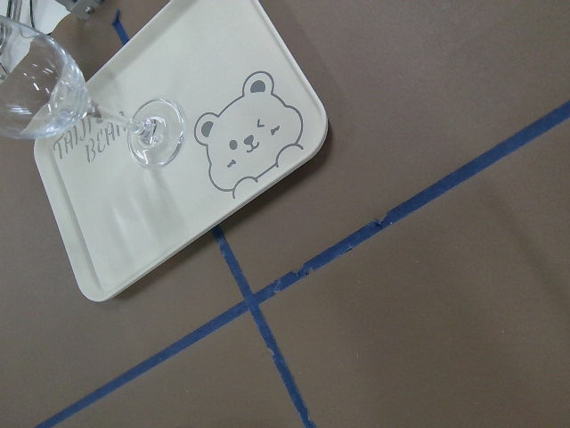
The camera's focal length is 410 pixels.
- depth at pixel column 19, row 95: 10.8 inches
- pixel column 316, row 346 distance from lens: 13.0 inches
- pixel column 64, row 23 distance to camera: 19.3 inches
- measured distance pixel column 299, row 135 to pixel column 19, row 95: 8.1 inches
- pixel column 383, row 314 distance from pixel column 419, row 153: 4.9 inches
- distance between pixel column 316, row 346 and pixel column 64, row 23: 18.4 inches
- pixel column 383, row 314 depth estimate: 12.3 inches
